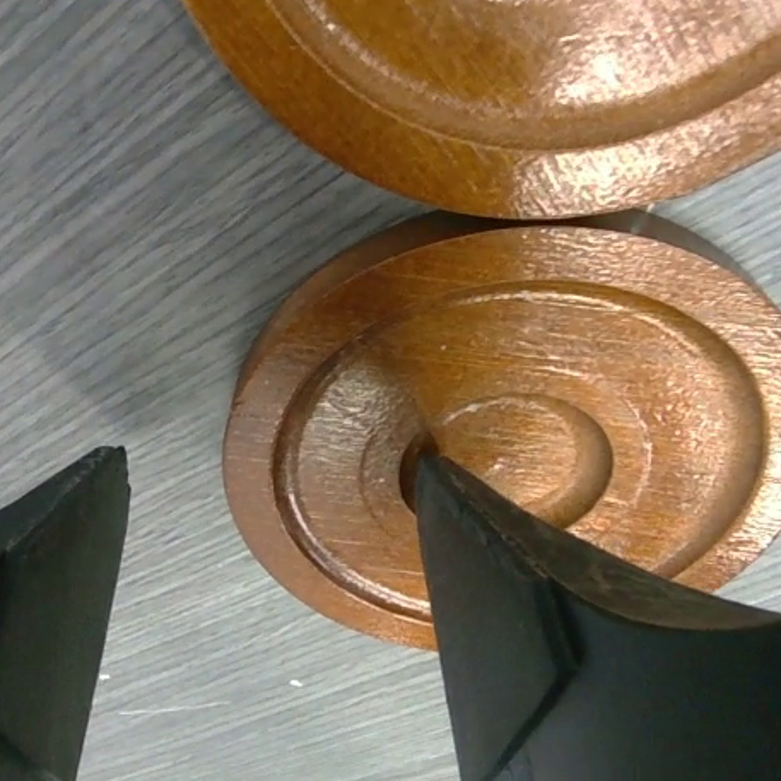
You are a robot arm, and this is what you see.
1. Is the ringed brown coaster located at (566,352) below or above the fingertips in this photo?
The ringed brown coaster located at (566,352) appears above the fingertips in the photo.
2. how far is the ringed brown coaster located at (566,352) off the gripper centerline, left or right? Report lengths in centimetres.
The left/right displacement of the ringed brown coaster located at (566,352) relative to the tool tip is 5.0 cm to the right.
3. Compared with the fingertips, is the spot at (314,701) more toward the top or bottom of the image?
The spot at (314,701) is nearer the bottom of the image than the fingertips.
